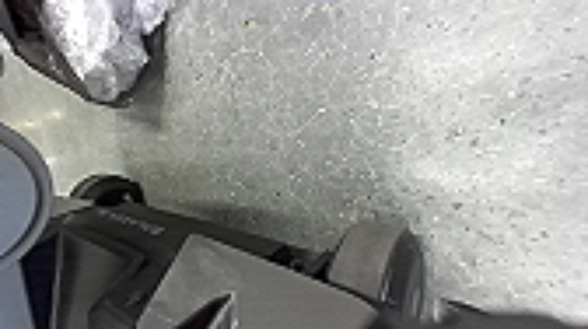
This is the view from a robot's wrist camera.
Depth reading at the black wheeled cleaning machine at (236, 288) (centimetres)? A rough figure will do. Approximately 26cm.
